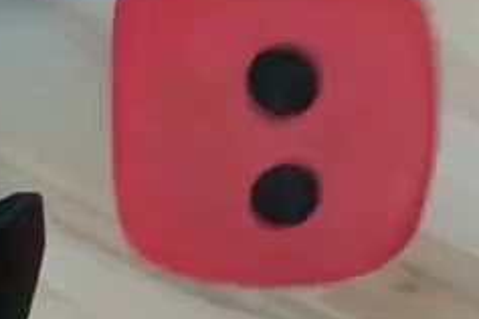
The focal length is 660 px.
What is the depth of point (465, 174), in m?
0.245
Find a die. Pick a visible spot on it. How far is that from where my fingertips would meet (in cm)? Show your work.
Where the fingertips would meet: at (291, 224), depth ≈ 10.9 cm
Die: at (275, 124), depth ≈ 15.7 cm
Ahead = object depth − fingertip depth = 15.7 − 10.9 = 4.8 cm
Right of the fingertips ≈ 0.1 cm
Down from the fingertips ≈ -1.6 cm
Straight-line distance = √(ahead² + right² + down²) = √(4.8² + 0.1² + (-1.6)²) = 5.1 cm
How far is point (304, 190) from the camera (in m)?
0.160
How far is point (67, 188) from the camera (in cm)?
24.2
